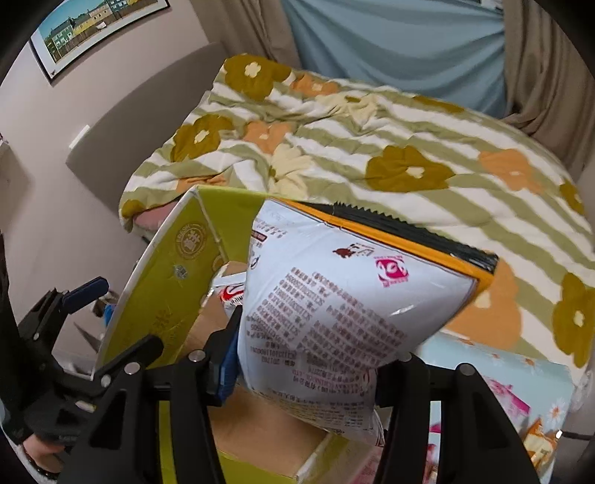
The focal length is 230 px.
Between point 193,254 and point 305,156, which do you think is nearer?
point 193,254

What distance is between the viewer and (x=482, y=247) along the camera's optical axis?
0.418m

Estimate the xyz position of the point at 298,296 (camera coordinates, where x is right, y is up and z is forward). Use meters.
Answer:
(0.000, -0.012, 0.066)

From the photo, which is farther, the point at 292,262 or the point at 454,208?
the point at 454,208

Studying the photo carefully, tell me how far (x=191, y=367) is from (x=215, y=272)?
9.82 inches

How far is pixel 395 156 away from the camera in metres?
0.595

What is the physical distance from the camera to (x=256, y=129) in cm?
82.7

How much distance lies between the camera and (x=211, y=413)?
227 mm

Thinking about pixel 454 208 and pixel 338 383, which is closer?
pixel 338 383

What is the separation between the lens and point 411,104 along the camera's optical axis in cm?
67.4

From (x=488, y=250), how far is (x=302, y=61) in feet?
4.582

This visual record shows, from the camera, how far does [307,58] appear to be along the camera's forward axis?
1.006 meters

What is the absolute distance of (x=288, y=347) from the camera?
6.6 cm

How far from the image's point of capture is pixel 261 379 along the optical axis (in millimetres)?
76

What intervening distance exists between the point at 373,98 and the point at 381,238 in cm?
91.4

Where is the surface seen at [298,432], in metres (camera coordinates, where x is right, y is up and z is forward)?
(0.001, -0.206, 0.203)

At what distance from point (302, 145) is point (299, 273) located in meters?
0.743
